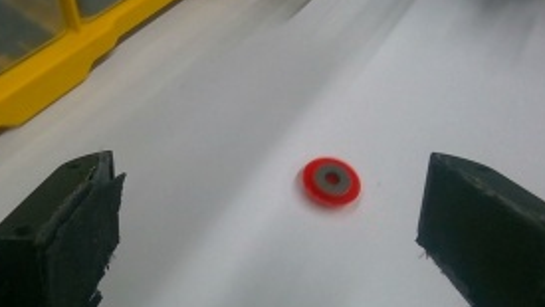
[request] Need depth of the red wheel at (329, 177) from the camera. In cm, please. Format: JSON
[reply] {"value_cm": 21.7}
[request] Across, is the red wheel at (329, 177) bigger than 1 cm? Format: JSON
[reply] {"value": true}
